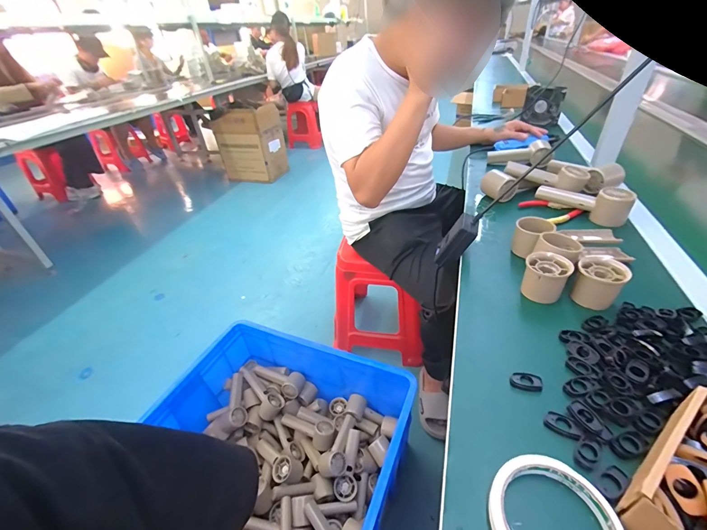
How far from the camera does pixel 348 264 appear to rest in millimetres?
1036

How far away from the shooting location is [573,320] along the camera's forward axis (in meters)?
0.426

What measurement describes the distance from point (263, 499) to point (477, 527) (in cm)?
67.6

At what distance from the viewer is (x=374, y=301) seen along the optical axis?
57.47 inches

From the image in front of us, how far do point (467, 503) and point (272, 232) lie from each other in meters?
1.771

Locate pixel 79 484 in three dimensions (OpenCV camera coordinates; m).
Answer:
(-0.130, 0.104, 0.150)

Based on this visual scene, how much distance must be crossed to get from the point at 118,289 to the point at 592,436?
6.127 feet

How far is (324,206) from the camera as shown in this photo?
2.150 metres

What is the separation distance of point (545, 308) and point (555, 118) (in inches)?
36.83

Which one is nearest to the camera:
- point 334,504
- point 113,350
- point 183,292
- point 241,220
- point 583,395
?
point 583,395

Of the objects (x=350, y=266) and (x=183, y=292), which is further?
(x=183, y=292)

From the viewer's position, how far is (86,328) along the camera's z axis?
1.369 meters

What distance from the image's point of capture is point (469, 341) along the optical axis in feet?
1.342

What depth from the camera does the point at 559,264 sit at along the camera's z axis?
0.446m

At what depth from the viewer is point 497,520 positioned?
252 mm

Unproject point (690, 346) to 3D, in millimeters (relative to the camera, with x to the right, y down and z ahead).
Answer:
(376, 91, 354)

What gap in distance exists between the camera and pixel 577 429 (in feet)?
1.009

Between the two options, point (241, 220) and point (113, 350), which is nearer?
point (113, 350)

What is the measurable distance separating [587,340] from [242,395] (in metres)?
0.873

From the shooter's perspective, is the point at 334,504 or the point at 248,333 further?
the point at 248,333

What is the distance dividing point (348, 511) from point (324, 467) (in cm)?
11.2

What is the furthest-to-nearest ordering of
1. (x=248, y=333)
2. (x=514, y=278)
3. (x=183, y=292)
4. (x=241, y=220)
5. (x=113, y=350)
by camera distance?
1. (x=241, y=220)
2. (x=183, y=292)
3. (x=113, y=350)
4. (x=248, y=333)
5. (x=514, y=278)

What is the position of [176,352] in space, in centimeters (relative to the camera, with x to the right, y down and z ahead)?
(-75.5, 37.2, 135.1)
